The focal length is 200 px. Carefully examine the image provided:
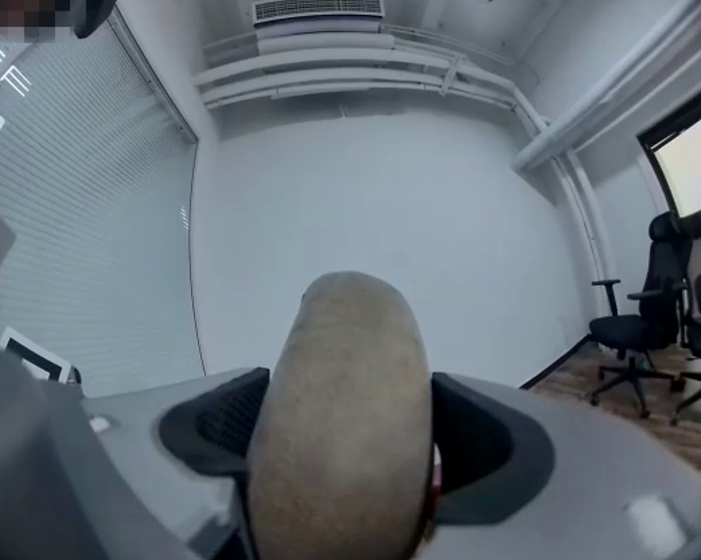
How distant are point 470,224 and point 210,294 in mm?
1860

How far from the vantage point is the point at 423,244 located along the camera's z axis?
134.9 cm

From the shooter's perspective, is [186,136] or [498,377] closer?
[186,136]

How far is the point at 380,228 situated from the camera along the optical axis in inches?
52.25

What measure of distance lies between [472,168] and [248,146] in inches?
75.15

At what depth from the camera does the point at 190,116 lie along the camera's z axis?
2.730 feet

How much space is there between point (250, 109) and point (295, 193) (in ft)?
3.366

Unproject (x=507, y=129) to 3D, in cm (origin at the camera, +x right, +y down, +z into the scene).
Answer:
(188.0, -176.4, 169.1)

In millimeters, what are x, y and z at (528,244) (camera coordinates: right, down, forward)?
(1622, -312, 1487)

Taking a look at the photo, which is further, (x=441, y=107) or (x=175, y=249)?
(x=441, y=107)

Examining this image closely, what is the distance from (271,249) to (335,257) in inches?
16.37

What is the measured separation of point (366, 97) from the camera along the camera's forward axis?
1.483m

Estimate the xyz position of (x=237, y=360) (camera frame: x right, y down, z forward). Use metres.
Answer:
(-0.691, 0.496, 1.109)

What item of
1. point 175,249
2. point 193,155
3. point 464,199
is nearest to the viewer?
point 175,249

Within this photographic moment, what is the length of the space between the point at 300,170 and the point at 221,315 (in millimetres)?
1121

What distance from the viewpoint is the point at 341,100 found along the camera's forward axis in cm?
144.8

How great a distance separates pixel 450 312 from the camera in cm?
131.1

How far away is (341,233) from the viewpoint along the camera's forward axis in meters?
1.291

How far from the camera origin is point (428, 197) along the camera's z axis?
1.405 m

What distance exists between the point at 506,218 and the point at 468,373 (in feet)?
4.381

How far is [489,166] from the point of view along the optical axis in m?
1.542

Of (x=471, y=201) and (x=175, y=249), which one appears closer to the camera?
(x=175, y=249)

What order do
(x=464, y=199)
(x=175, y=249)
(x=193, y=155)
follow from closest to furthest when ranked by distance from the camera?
(x=175, y=249)
(x=193, y=155)
(x=464, y=199)
